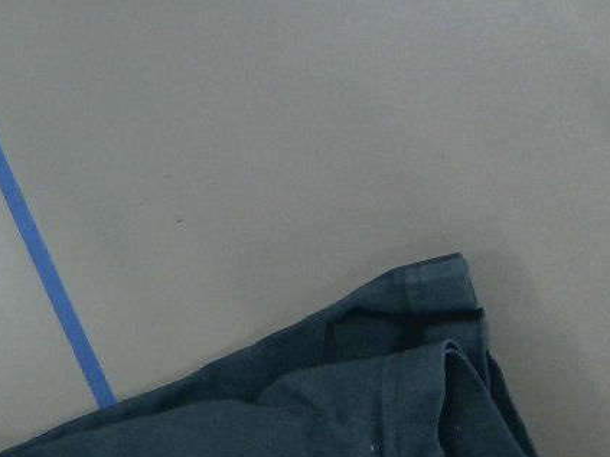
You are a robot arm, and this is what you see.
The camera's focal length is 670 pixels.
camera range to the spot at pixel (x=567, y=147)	10.1 inches
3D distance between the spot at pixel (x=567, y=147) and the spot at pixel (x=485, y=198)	1.4 inches
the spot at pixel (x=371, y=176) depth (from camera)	10.9 inches
